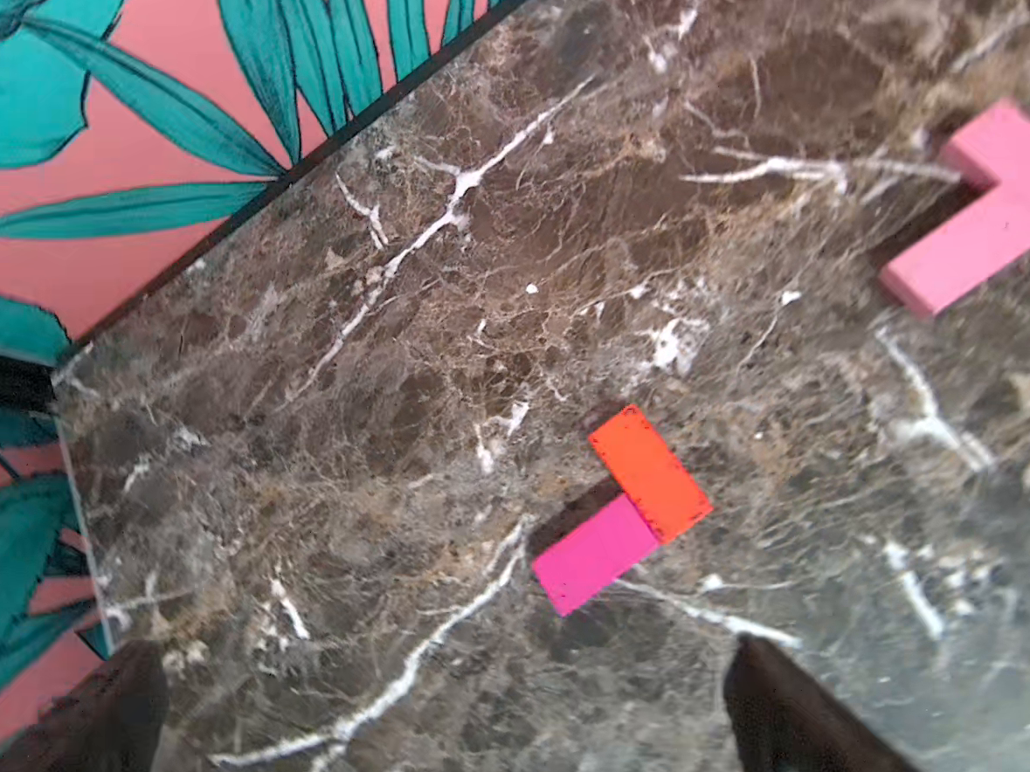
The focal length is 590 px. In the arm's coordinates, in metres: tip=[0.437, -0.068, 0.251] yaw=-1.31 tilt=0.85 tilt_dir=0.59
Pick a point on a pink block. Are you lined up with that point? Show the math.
Pink block: at (611, 541)
Going straight down, the gripper lands at: (596, 584)
Offset right in the picture ~ 0.009 m
Offset up in the picture ~ 0.019 m
Picture right, in the arm's axes = (cos(yaw), sin(yaw)) = (cos(-1.31), sin(-1.31)) = (0.258, -0.966)
Picture up, in the arm's axes = (-sin(yaw), cos(yaw)) = (0.966, 0.258)
Move = offset right * picture right + offset up * picture up = 0.009 * (0.258, -0.966) + 0.019 * (0.966, 0.258) = (0.021, -0.004) m
Goal = tip + move = (0.437, -0.068) + (0.021, -0.004) = (0.458, -0.072) m
Distance to move = sqrt(0.021**2 + (-0.004)**2) = 0.021 m
Lined up (within 0.02 m)? 0.021 >= 0.02, so no
